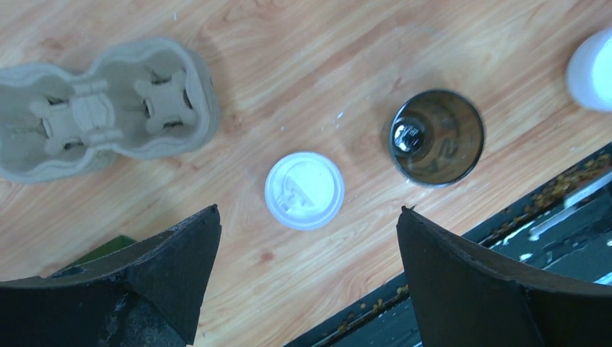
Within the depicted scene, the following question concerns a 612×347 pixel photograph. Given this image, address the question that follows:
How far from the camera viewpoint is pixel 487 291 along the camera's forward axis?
0.246 feet

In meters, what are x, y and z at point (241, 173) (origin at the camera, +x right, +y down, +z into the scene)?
(-0.085, -0.003, 0.380)

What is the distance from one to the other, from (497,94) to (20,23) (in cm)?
55.7

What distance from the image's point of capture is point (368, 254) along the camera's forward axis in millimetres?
397

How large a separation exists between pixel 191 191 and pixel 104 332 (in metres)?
0.335

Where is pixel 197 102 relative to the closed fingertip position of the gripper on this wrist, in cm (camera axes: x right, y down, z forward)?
(-10.3, -8.5, 13.6)

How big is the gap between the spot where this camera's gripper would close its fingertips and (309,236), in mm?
250

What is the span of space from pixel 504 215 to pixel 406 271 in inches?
13.69

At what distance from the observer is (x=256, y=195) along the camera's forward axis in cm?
38.4

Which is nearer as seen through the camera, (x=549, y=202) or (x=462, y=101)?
(x=462, y=101)

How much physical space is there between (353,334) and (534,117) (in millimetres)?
356

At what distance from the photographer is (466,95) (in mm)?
369

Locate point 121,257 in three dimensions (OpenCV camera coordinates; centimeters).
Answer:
(-5.3, 2.2, 8.6)

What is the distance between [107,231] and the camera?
15.28 inches

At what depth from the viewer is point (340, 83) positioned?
365mm

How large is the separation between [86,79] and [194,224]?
0.849 feet

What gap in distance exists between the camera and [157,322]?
0.284 feet

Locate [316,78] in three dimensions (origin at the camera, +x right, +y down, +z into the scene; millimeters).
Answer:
(6, -114, 364)

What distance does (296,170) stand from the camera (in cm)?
37.4

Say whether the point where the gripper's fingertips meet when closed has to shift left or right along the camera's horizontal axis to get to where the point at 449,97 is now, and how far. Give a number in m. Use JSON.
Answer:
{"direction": "right", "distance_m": 0.127}

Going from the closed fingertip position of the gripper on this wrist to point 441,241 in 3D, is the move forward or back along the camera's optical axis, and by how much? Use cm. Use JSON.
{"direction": "back", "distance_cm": 4.8}

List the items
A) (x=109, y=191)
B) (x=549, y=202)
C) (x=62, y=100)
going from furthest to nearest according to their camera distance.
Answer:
(x=549, y=202), (x=109, y=191), (x=62, y=100)

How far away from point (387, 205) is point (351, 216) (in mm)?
47

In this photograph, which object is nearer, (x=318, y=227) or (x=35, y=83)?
(x=35, y=83)

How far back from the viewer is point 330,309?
16.04 inches

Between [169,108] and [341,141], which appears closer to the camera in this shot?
[169,108]

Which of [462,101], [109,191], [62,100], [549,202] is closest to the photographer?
[462,101]
